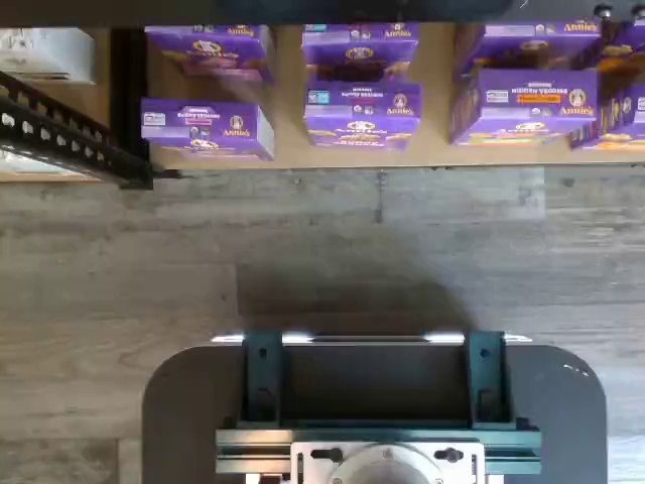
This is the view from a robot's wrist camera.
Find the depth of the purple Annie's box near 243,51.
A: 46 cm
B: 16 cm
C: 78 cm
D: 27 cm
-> C
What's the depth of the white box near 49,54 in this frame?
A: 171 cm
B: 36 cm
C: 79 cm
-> C
